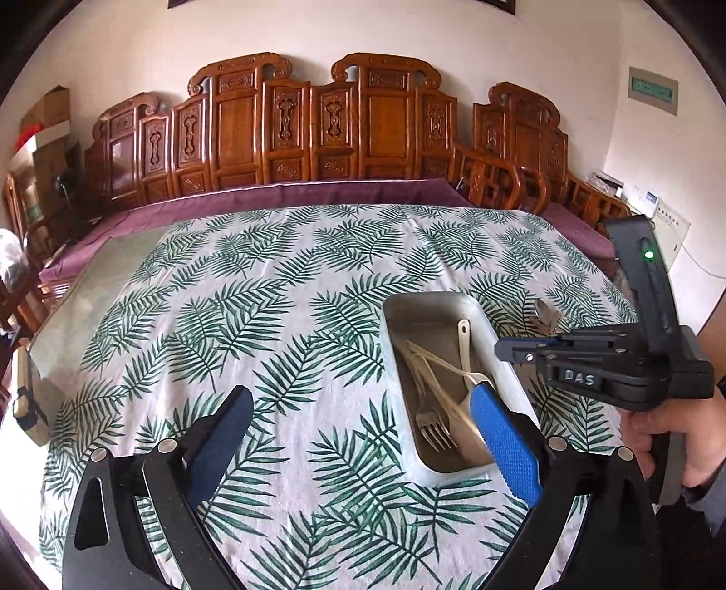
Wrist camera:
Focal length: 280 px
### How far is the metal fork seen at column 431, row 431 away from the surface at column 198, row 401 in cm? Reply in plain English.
The metal fork seen at column 431, row 431 and the surface at column 198, row 401 sit about 25.3 centimetres from each other.

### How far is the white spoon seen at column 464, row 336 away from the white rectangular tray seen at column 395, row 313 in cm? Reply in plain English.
The white spoon seen at column 464, row 336 and the white rectangular tray seen at column 395, row 313 sit about 9.3 centimetres from each other.

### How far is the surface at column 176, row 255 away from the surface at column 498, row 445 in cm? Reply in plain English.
The surface at column 176, row 255 and the surface at column 498, row 445 sit about 60.8 centimetres from each other.

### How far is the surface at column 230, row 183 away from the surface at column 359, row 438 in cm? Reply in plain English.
The surface at column 230, row 183 and the surface at column 359, row 438 sit about 129.5 centimetres from each other.

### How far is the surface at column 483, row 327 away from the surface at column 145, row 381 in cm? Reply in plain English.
The surface at column 483, row 327 and the surface at column 145, row 381 sit about 42.5 centimetres from each other.

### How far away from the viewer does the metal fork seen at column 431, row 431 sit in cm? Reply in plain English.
The metal fork seen at column 431, row 431 appears at a camera distance of 25.3 centimetres.

